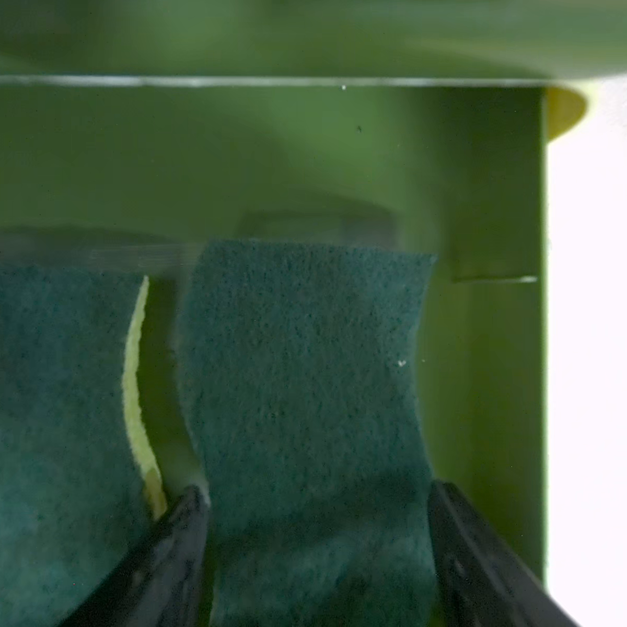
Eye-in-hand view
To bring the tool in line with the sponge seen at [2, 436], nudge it left.
